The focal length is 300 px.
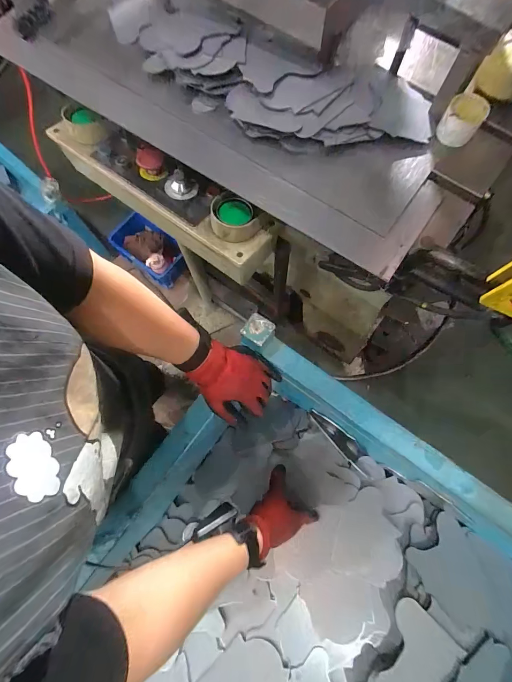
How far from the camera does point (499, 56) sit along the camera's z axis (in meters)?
0.517

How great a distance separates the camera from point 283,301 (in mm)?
1361

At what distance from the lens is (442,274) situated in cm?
51.6

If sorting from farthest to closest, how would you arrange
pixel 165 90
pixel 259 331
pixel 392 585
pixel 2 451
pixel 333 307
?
pixel 333 307
pixel 165 90
pixel 392 585
pixel 259 331
pixel 2 451

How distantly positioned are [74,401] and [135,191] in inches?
21.59

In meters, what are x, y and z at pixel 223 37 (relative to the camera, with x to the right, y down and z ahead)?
(-0.063, -0.587, 0.600)

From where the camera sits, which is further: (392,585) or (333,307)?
(333,307)

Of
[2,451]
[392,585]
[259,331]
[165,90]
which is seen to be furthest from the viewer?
[165,90]

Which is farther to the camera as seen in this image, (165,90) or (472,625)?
(165,90)

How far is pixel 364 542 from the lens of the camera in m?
0.537

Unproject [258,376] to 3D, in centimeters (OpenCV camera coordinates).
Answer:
(0.4, 5.7, 48.2)

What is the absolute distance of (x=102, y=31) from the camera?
0.659 metres

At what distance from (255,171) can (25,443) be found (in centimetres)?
55.0

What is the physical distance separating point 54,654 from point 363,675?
512 mm

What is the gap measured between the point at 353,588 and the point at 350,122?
0.826 m

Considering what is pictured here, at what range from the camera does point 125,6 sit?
701mm

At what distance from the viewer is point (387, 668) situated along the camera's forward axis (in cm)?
46.6

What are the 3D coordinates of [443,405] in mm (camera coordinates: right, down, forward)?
(936, 325, 1510)

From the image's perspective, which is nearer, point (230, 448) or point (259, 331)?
point (259, 331)

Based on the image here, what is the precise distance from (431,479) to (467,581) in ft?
0.810

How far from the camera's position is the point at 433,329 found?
145.1 centimetres

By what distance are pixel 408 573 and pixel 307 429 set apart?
29.6 cm

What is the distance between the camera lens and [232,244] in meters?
0.601
